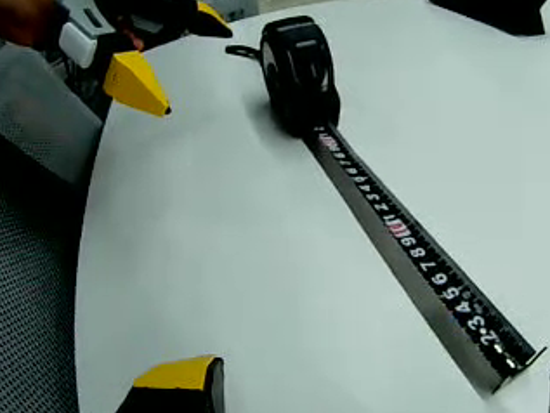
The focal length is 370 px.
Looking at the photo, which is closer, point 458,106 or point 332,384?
point 332,384

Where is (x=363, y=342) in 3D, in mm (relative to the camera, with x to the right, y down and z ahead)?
(39, 65, 163)

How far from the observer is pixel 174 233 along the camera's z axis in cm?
23.8

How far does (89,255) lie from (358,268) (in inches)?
7.30

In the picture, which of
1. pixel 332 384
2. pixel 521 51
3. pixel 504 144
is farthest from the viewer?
pixel 521 51

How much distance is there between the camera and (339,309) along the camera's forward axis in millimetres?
178

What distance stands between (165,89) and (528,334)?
1.425 ft

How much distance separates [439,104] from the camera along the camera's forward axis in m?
0.291

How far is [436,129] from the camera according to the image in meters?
0.267

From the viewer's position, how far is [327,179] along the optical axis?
9.72 inches

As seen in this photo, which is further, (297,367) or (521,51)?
(521,51)

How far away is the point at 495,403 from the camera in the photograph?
125mm

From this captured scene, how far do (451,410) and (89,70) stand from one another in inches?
10.46

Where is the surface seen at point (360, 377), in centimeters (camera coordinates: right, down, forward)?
(3.4, 7.8, 15.2)

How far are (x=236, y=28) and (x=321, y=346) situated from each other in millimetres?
556

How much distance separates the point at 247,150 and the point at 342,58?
0.183m

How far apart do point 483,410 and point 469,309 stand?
1.92 inches

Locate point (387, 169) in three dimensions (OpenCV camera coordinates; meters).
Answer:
(0.077, -0.026, 0.244)

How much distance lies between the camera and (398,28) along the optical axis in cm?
44.4

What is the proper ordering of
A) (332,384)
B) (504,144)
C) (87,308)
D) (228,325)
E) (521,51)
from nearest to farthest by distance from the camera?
(332,384) → (228,325) → (87,308) → (504,144) → (521,51)

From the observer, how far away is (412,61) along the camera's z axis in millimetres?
362

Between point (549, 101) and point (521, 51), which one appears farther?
point (521, 51)

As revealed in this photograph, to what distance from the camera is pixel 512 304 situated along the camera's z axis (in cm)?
15.5
